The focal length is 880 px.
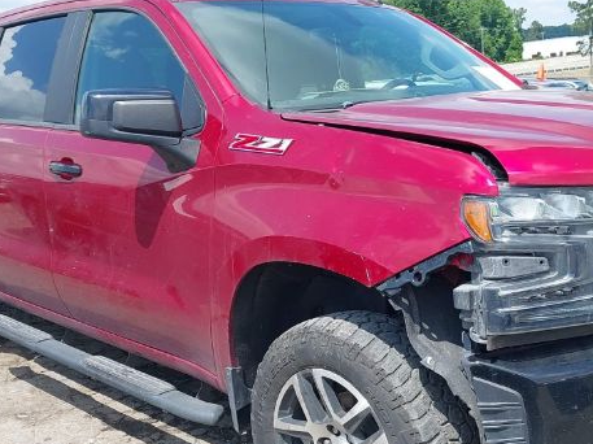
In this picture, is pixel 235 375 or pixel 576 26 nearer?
pixel 235 375

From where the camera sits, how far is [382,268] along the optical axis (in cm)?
257

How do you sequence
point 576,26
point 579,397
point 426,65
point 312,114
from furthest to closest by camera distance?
point 576,26, point 426,65, point 312,114, point 579,397

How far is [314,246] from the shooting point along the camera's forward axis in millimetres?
2803

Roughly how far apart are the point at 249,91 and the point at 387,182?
94 centimetres

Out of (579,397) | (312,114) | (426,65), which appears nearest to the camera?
(579,397)

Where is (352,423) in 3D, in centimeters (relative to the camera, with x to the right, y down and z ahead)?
(18, 65, 282)

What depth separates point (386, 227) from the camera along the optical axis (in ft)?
8.48

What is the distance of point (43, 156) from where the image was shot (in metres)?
4.19

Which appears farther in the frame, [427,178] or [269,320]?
[269,320]

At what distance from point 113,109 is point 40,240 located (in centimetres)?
137

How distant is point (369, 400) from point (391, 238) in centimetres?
53

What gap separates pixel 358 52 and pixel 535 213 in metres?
1.69

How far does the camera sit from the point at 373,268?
8.54 ft

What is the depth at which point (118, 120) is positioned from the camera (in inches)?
124

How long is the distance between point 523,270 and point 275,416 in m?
1.15

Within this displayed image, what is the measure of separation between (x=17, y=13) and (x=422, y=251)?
3310 mm

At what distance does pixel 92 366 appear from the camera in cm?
403

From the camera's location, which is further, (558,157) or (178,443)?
(178,443)

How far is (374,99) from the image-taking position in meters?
3.55

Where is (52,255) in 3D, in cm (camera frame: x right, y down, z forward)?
(-115, 16, 423)

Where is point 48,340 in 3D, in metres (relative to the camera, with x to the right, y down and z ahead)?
(-1.26, 0.61, 4.51)

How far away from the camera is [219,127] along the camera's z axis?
327 cm
